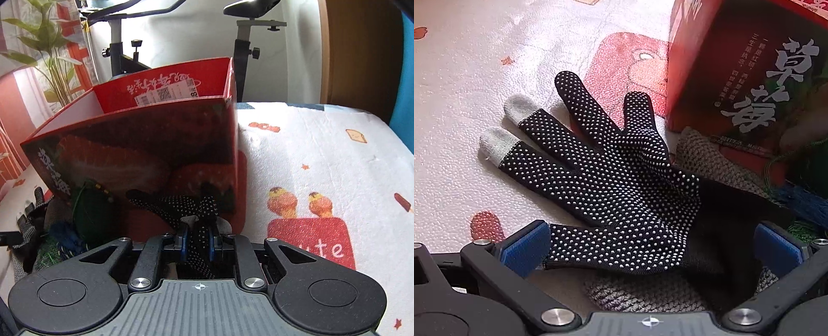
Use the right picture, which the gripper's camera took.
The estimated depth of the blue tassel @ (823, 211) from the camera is 17.9 cm.
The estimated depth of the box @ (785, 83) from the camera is 18.9 cm.
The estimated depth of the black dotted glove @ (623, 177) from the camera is 20.3 cm.
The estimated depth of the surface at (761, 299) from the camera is 6.5 cm.
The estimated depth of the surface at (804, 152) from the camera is 22.8 cm.
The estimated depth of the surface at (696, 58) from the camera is 19.1 cm.
